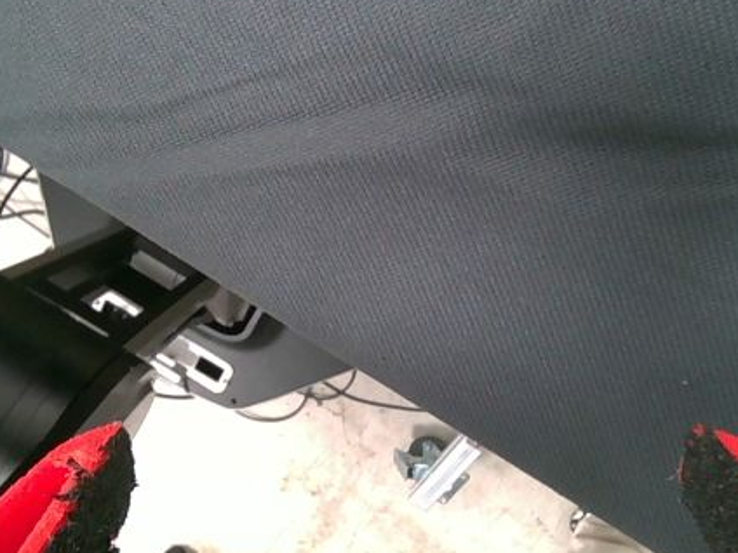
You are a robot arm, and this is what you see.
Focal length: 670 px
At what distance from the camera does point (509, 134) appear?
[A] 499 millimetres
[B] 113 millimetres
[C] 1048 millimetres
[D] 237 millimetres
B
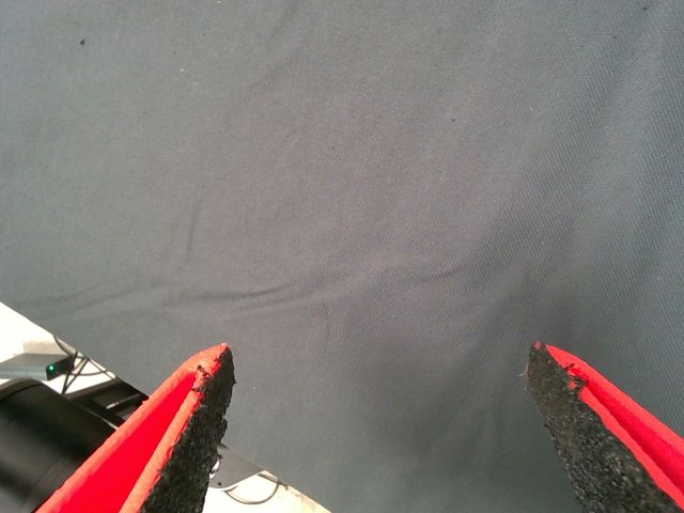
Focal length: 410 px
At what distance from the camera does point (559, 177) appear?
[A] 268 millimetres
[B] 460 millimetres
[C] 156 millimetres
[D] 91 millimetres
C
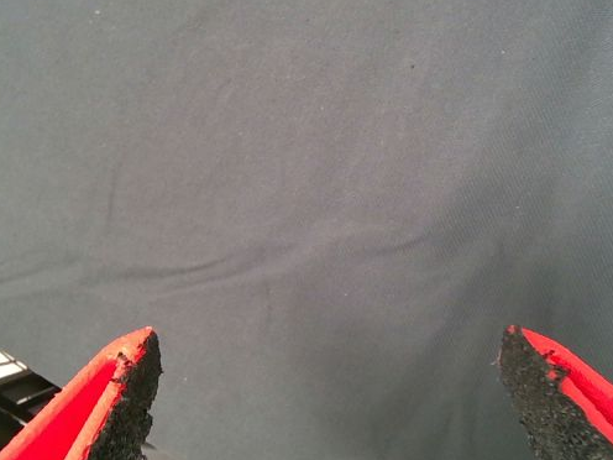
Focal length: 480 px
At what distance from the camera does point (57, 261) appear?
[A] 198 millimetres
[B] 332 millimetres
A
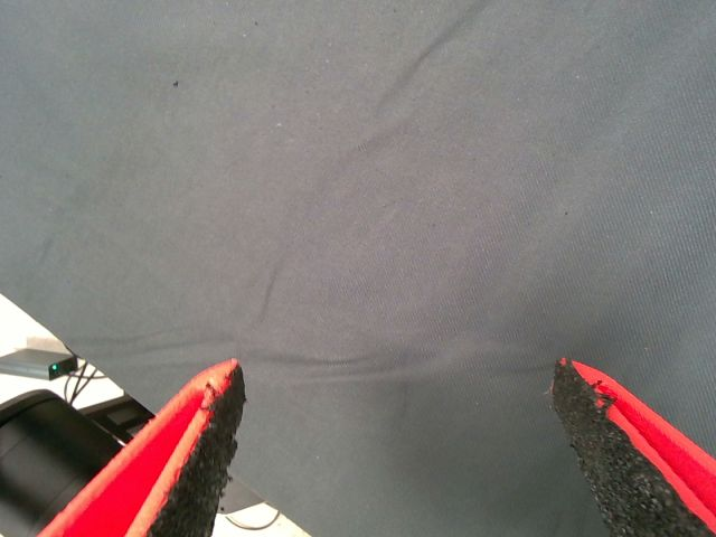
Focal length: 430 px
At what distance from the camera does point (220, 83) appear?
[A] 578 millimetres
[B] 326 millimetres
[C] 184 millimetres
C
